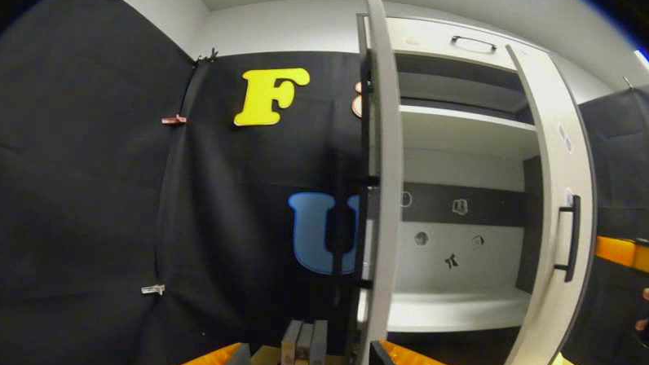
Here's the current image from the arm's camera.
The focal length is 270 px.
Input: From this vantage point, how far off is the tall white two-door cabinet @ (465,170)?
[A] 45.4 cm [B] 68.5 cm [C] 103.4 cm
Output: B
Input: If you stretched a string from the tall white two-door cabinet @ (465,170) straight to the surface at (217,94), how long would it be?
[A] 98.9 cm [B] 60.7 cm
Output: A
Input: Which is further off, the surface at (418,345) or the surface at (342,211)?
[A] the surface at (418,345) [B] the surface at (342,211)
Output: B
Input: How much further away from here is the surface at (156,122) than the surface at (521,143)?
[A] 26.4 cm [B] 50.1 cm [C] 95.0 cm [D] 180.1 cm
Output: A
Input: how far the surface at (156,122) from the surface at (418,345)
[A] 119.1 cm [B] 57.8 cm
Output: A
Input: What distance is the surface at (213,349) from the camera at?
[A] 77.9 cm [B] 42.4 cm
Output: A
